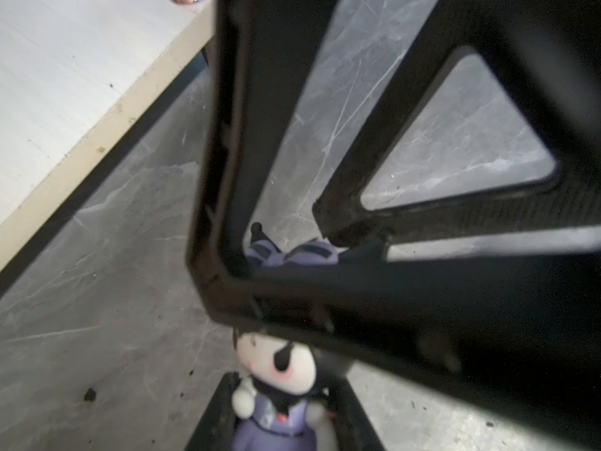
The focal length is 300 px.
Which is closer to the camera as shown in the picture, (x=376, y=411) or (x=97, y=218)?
(x=376, y=411)

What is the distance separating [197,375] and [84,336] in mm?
76

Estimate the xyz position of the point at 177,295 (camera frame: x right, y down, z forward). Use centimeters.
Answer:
(-7.5, 3.9, 18.0)

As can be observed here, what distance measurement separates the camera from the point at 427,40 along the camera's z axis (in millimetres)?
76

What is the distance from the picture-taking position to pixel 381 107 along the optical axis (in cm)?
8.5

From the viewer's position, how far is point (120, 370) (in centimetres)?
16.9

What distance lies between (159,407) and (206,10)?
20.8 centimetres

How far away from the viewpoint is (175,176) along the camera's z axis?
205 millimetres

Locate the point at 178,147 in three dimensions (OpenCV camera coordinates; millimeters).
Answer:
(-90, -53, 213)

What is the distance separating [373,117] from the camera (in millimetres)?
87

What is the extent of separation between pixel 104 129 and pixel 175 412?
14.5 cm

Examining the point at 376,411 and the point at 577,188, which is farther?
the point at 376,411

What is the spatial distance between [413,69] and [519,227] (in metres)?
0.045

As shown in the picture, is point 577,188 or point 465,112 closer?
point 577,188

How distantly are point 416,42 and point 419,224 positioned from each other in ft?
0.147

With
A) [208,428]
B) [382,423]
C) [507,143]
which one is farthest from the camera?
[507,143]

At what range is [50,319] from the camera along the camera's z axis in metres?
0.181

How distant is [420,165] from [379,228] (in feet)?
0.390

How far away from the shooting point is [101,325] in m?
0.178

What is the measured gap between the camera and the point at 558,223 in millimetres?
72

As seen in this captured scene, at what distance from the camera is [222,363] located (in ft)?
0.547

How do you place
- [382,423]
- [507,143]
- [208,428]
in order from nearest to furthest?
1. [208,428]
2. [382,423]
3. [507,143]

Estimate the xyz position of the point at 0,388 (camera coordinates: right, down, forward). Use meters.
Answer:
(-0.179, 0.090, 0.171)
